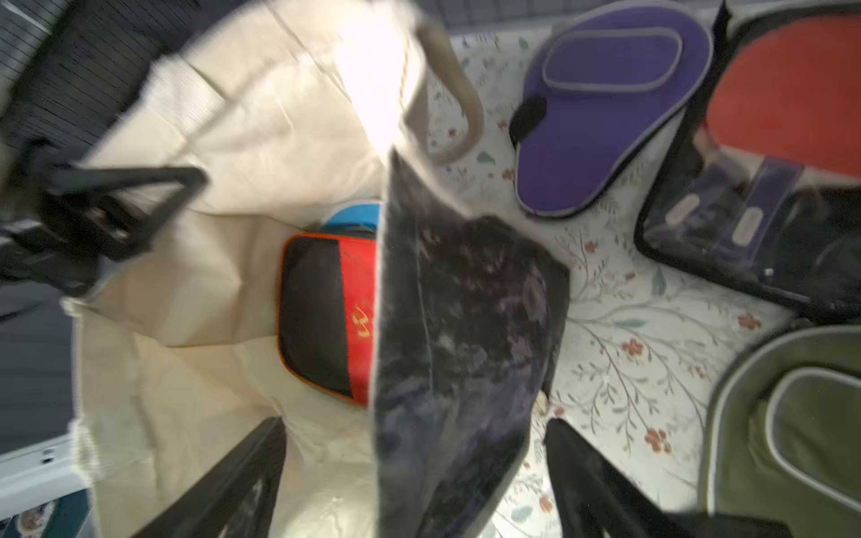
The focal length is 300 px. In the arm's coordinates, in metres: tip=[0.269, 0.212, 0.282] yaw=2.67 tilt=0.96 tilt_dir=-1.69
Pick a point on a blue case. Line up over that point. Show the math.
Blue case: pixel (355, 217)
Going straight down, the gripper lands at: (530, 416)
Error right in the image: about -0.134 m
Error up in the image: about 0.176 m
Image right, in the arm's axes = (cos(yaw), sin(yaw)) = (cos(2.67), sin(2.67)) = (-0.891, 0.454)
Image up, in the arm's axes = (-sin(yaw), cos(yaw)) = (-0.454, -0.891)
Move = error right * image right + error up * image up = -0.134 * (-0.891, 0.454) + 0.176 * (-0.454, -0.891) = (0.039, -0.218) m
New position = tip + move = (0.269, 0.212) + (0.039, -0.218) = (0.308, -0.006) m
Distance to move = sqrt(0.039^2 + (-0.218)^2) = 0.221 m
Lined up before moving (within 0.02 m)? 0.221 >= 0.02, so no
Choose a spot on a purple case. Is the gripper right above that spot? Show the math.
Purple case: pixel (606, 108)
Going straight down, the gripper lands at: (530, 416)
Error right in the image: about 0.131 m
Error up in the image: about 0.314 m
Image right, in the arm's axes = (cos(yaw), sin(yaw)) = (cos(2.67), sin(2.67)) = (-0.891, 0.454)
Image up, in the arm's axes = (-sin(yaw), cos(yaw)) = (-0.454, -0.891)
Move = error right * image right + error up * image up = 0.131 * (-0.891, 0.454) + 0.314 * (-0.454, -0.891) = (-0.259, -0.220) m
New position = tip + move = (0.269, 0.212) + (-0.259, -0.220) = (0.010, -0.008) m
Distance to move = sqrt((-0.259)^2 + (-0.220)^2) = 0.340 m
Lined up (within 0.02 m)? 0.340 >= 0.02, so no
